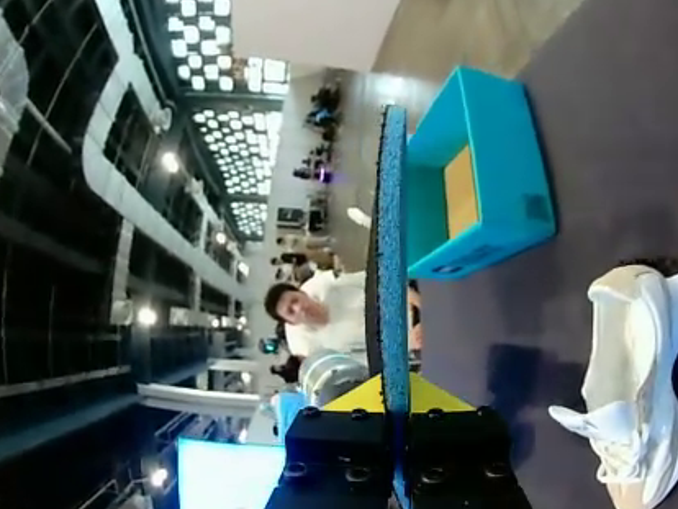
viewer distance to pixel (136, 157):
601 centimeters.
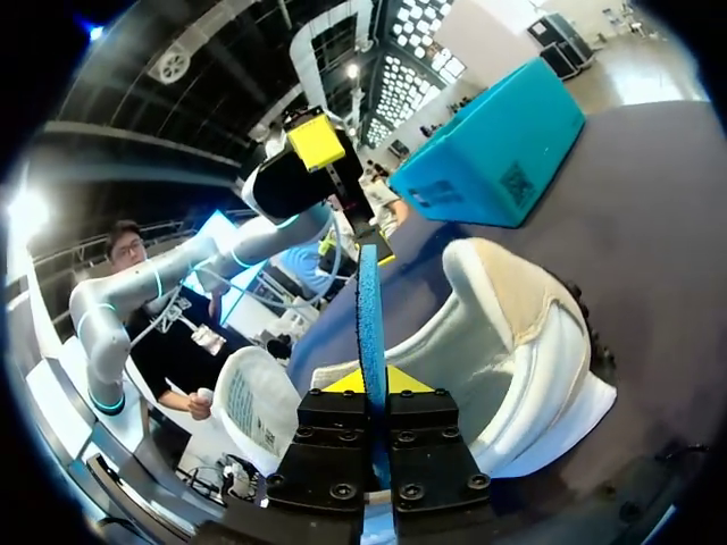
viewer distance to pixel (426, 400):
8 centimeters.
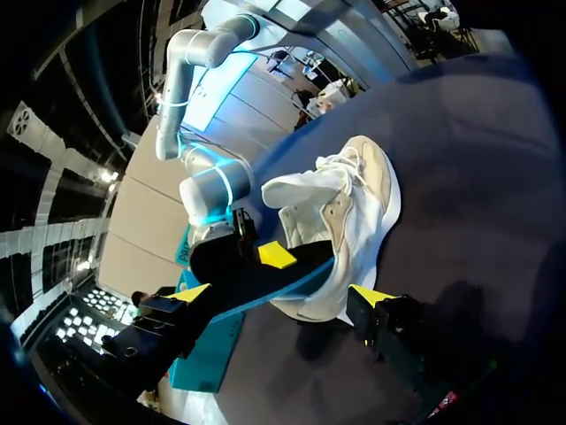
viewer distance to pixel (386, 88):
33 centimeters.
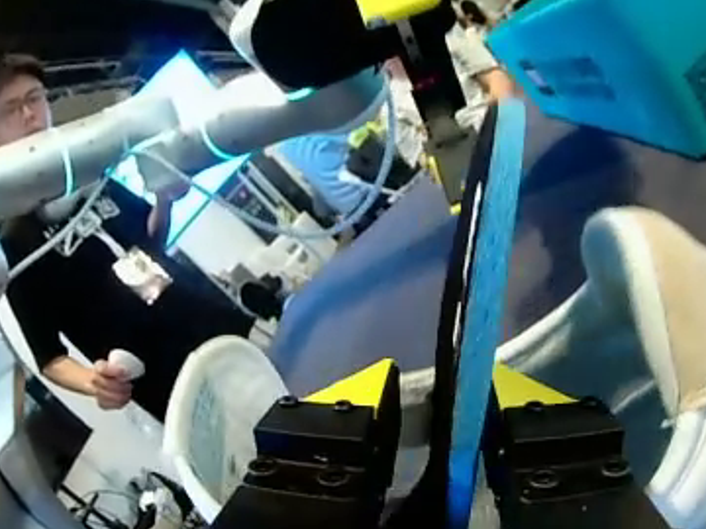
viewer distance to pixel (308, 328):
71 centimeters.
